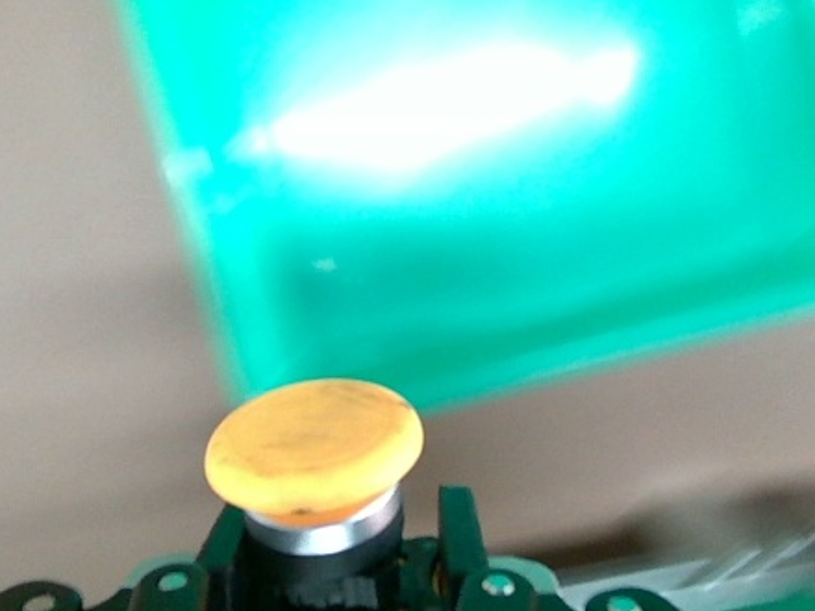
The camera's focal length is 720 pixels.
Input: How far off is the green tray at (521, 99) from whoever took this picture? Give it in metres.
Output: 0.281 metres
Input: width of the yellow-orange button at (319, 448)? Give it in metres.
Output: 0.041 metres
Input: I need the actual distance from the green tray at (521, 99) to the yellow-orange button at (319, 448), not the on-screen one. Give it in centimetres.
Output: 19.0 centimetres
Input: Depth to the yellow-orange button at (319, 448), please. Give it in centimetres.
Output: 13.2 centimetres
